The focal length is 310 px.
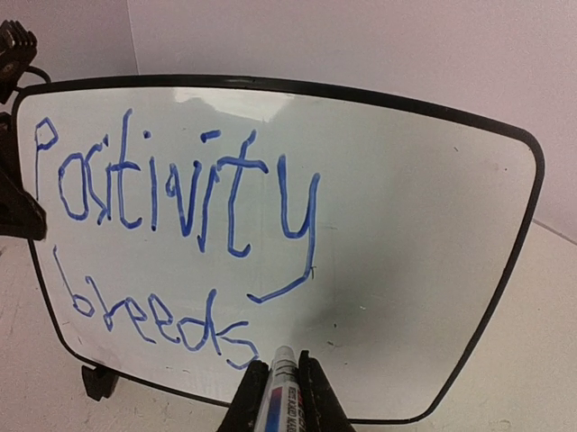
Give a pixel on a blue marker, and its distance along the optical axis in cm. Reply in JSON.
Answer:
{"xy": [283, 364], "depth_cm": 9.0}

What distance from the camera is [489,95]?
337mm

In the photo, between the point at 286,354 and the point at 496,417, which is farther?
the point at 496,417

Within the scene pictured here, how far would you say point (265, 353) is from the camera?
183mm

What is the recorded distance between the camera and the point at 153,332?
0.19m

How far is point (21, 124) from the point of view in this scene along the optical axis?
0.15 metres

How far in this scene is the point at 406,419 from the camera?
196 mm

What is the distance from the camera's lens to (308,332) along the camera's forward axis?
173mm

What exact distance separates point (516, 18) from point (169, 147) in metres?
0.42

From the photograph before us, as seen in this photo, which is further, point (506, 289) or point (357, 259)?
point (506, 289)

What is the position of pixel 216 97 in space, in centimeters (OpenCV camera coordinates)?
(-3.0, -5.5, 13.1)

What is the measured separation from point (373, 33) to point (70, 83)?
0.39 metres

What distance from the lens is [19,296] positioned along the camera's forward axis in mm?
259

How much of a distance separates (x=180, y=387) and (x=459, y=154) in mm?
244

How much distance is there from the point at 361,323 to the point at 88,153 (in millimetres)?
182

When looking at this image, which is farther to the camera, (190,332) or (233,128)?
(190,332)

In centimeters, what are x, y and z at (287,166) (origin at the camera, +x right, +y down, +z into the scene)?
(0.2, -2.4, 14.0)

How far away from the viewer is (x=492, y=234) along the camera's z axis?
5.40 inches
